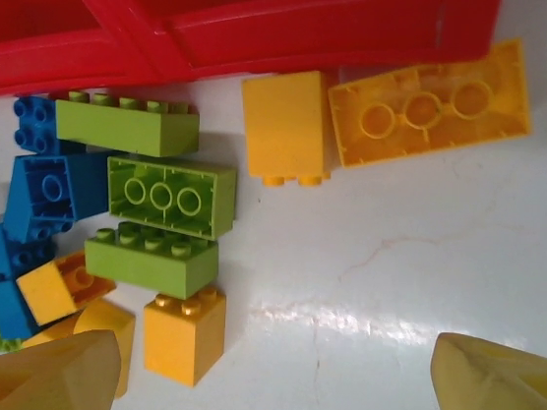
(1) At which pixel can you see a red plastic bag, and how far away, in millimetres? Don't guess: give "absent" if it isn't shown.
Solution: absent
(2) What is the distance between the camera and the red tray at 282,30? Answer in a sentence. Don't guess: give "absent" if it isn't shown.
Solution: It's 133mm away.
